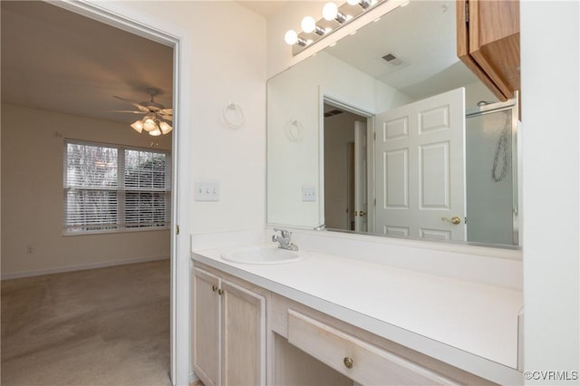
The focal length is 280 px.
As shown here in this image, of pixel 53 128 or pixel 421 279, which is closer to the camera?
pixel 421 279

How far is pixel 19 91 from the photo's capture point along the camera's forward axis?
360cm

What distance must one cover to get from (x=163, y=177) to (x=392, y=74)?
16.7 feet

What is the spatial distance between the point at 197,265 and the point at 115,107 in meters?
3.69

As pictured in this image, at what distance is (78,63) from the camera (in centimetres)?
284

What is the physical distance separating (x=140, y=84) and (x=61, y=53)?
0.81 meters

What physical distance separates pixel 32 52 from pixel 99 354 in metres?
2.74

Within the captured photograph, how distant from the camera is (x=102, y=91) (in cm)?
360

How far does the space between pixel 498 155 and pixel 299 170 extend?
1.21m

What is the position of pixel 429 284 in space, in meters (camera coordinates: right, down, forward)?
(0.53, 0.34, 1.06)

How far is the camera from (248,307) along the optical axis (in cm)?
123

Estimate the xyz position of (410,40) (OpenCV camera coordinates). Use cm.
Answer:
(61, -77, 141)

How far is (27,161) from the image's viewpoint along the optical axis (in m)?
4.21

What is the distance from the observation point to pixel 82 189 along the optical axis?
184 inches

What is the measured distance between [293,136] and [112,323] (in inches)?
92.8

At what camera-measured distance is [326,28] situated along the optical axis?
5.60ft

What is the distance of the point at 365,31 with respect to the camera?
1.55 m

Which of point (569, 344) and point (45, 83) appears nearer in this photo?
point (569, 344)

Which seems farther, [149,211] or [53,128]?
[149,211]

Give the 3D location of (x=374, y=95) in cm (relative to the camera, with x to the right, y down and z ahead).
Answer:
(46, -53, 154)

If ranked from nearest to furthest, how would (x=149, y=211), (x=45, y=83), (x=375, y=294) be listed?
1. (x=375, y=294)
2. (x=45, y=83)
3. (x=149, y=211)

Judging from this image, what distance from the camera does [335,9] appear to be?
159 cm

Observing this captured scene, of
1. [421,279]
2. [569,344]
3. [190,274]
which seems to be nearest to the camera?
[569,344]
